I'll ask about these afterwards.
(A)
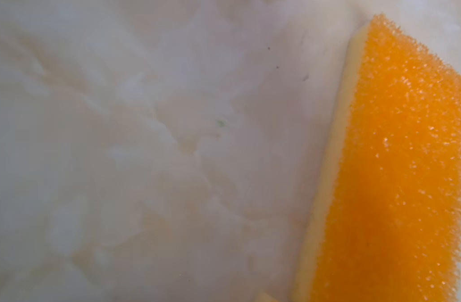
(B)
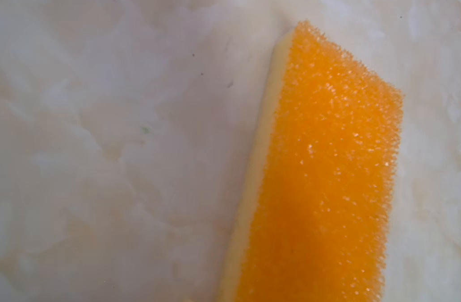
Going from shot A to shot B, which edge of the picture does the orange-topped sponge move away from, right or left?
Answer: right
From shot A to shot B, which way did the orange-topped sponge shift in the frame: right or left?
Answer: left
